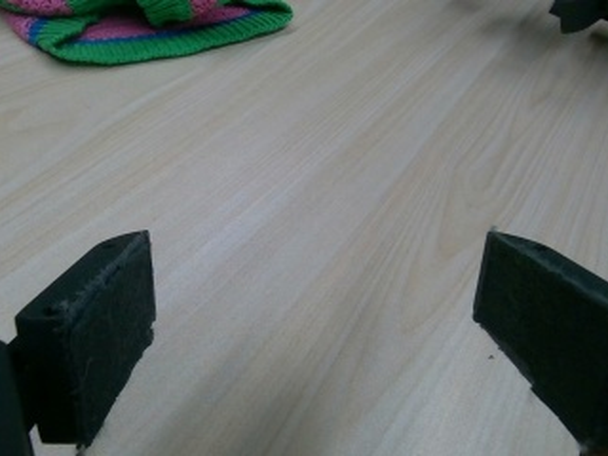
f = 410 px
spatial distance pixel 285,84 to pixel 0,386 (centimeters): 20.9
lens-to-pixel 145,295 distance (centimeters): 8.8
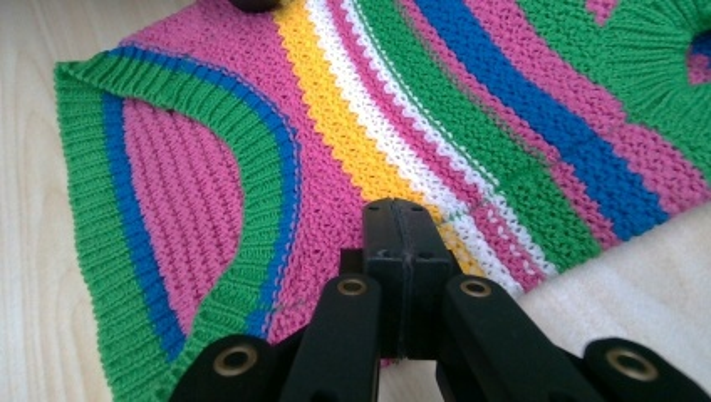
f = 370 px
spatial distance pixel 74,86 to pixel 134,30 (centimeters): 3.8
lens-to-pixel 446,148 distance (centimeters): 11.3
